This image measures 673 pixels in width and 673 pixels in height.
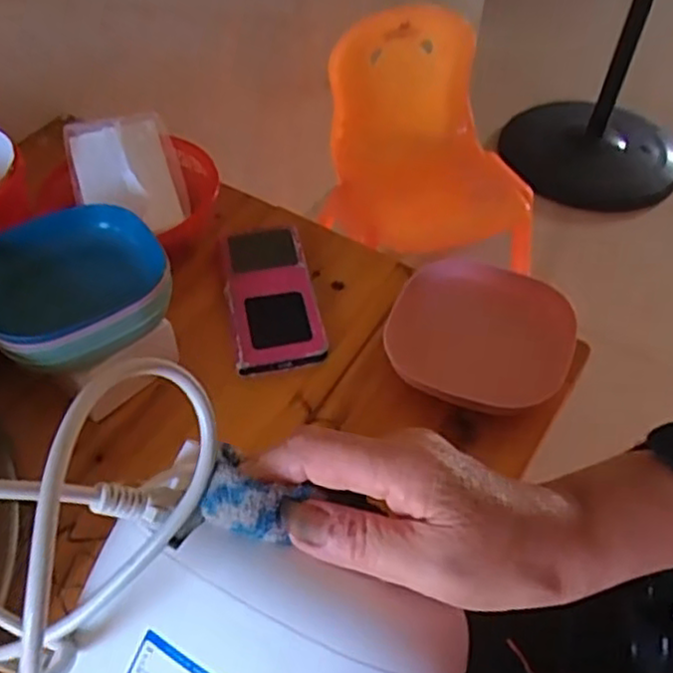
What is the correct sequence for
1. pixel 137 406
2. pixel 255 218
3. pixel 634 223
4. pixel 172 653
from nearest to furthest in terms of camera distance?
pixel 172 653 → pixel 137 406 → pixel 255 218 → pixel 634 223

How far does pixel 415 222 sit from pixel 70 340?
2.657 ft

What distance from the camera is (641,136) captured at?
1.766 meters

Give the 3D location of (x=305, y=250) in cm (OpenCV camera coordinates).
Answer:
(-3.1, -8.3, 66.5)

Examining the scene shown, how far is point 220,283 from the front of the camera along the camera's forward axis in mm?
630

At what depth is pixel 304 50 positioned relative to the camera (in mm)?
1256

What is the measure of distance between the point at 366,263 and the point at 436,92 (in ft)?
2.060

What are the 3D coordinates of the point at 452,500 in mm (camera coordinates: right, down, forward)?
(44, 63, 280)

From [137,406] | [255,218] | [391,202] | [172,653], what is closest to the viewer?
[172,653]

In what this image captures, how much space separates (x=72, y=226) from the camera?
56.7 centimetres

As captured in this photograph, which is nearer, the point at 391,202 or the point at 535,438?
the point at 535,438

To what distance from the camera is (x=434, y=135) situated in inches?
48.23

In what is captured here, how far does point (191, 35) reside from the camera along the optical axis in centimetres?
96.1

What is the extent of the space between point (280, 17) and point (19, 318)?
0.826 m

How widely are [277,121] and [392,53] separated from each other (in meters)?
0.232

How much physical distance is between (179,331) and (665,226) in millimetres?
1354

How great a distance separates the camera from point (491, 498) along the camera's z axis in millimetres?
289

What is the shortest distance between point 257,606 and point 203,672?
3.3cm

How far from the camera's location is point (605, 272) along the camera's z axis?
5.286 ft

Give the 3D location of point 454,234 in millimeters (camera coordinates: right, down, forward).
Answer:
(199, -176, 1209)

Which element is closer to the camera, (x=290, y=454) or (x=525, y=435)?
(x=290, y=454)

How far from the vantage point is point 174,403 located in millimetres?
554
